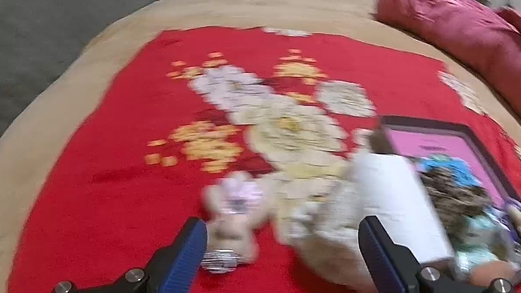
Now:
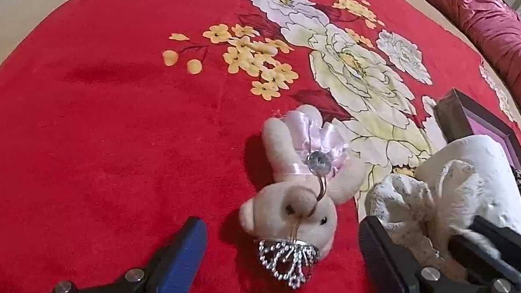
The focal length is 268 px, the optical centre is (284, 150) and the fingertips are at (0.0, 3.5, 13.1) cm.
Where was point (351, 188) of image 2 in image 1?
[259, 217]
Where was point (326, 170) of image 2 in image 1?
[242, 209]
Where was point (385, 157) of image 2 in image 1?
[305, 191]
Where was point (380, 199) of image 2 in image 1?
[294, 222]
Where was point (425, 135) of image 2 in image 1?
[350, 164]
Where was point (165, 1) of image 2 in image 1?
[144, 115]
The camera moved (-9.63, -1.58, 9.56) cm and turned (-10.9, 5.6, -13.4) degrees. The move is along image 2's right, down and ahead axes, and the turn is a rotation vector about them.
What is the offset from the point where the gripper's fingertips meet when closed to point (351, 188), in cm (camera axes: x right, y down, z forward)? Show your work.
In image 1: (259, 217)
Lens distortion: small
Without the rotation = (259, 217) rotated by (10.9, -5.6, 13.4) degrees = (225, 155)
Disparity in x = 225 - 351 = -126 px
Pixels from centre = 225 - 284 = -59 px
Depth = (focal length * move right - pixels from centre * move ahead) / disparity = (268 * (-9.63) - (-59) * 9.56) / (-126) = (-2580.84 - (-564.04)) / (-126) = -2016.8 / (-126) = 16.0 cm
Right of the camera = (x - centre x) * depth / focal length = (351 - 284) * 16.0 / 268 = 4.0 cm
Down from the camera = (y - centre y) * depth / focal length = (188 - 150) * 16.0 / 268 = 2.3 cm
From the fingertips = (right, down, depth) - fingertips = (4.0, 2.3, 16.0) - (0.0, 3.5, 13.1) = (4.0, -1.2, 2.9) cm
Would the fingertips close on that exact spot? no
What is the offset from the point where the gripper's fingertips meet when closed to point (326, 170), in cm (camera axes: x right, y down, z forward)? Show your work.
In image 1: (242, 209)
Lens distortion: small
Without the rotation = (242, 209) rotated by (10.9, -5.6, 13.4) degrees = (209, 144)
Disparity in x = 209 - 326 = -117 px
Pixels from centre = 209 - 284 = -75 px
Depth = (focal length * move right - pixels from centre * move ahead) / disparity = (268 * (-9.63) - (-75) * 9.56) / (-117) = (-2580.84 - (-717)) / (-117) = -1863.84 / (-117) = 15.9 cm
Right of the camera = (x - centre x) * depth / focal length = (326 - 284) * 15.9 / 268 = 2.5 cm
Down from the camera = (y - centre y) * depth / focal length = (170 - 150) * 15.9 / 268 = 1.2 cm
From the fingertips = (right, down, depth) - fingertips = (2.5, 1.2, 15.9) - (0.0, 3.5, 13.1) = (2.5, -2.3, 2.8) cm
Would the fingertips close on that exact spot? no
